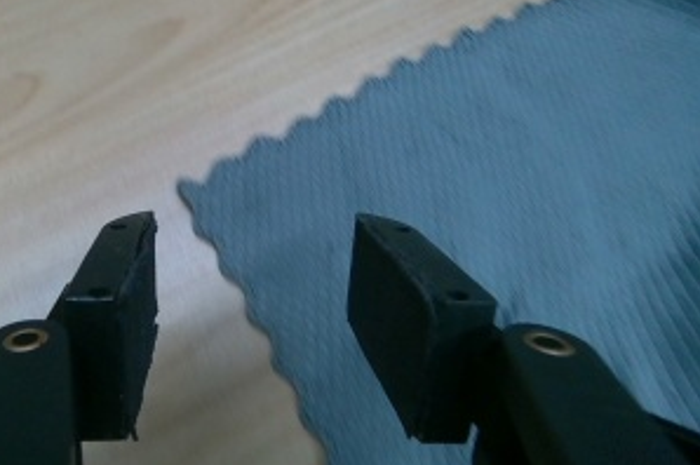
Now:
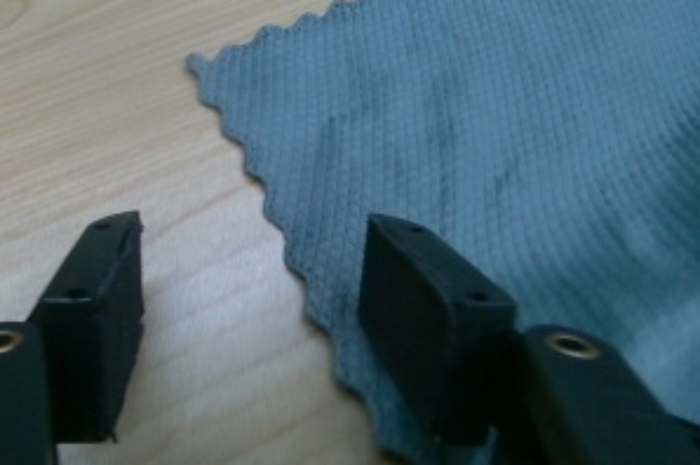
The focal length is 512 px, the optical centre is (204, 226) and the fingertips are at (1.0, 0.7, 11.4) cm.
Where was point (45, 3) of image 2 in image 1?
[56, 80]
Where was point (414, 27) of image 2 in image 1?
[413, 127]
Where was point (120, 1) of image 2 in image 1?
[132, 77]
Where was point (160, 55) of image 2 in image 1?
[175, 145]
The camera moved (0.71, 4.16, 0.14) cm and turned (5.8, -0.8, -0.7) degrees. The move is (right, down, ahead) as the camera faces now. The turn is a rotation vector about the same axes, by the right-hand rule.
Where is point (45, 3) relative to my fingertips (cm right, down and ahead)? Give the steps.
Same point in image 1: (56, 80)
Lens distortion: small
Without the rotation = (56, 80) rotated by (-5.8, 0.8, 0.7) degrees = (68, 133)
Shift in y = 133 - 3 = 130 px
Pixels from centre = 133 - 226 = -93 px
Depth = (focal length * move down - pixels from centre * move ahead) / shift = (512 * 4.16 - (-93) * 0.14) / 130 = (2129.92 - (-13.02)) / 130 = 2142.94 / 130 = 16.5 cm
Right of the camera = (x - centre x) * depth / focal length = (45 - 204) * 16.5 / 512 = -5.1 cm
Down from the camera = (y - centre y) * depth / focal length = (3 - 226) * 16.5 / 512 = -7.2 cm
Offset = (right, down, depth) - fingertips = (-5.1, -7.2, 16.5) - (1.0, 0.7, 11.4) = (-6.1, -7.9, 5.1) cm
Between the fingers? no
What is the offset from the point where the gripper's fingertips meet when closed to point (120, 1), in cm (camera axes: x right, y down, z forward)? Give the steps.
Same point in image 1: (132, 77)
Lens distortion: small
Without the rotation = (132, 77) rotated by (-5.8, 0.8, 0.7) degrees = (142, 131)
Shift in y = 131 - 1 = 130 px
Pixels from centre = 131 - 226 = -95 px
Depth = (focal length * move down - pixels from centre * move ahead) / shift = (512 * 4.16 - (-95) * 0.14) / 130 = (2129.92 - (-13.3)) / 130 = 2143.22 / 130 = 16.5 cm
Right of the camera = (x - centre x) * depth / focal length = (120 - 204) * 16.5 / 512 = -2.7 cm
Down from the camera = (y - centre y) * depth / focal length = (1 - 226) * 16.5 / 512 = -7.3 cm
Offset = (right, down, depth) - fingertips = (-2.7, -7.3, 16.5) - (1.0, 0.7, 11.4) = (-3.7, -8.0, 5.1) cm
Between the fingers? no
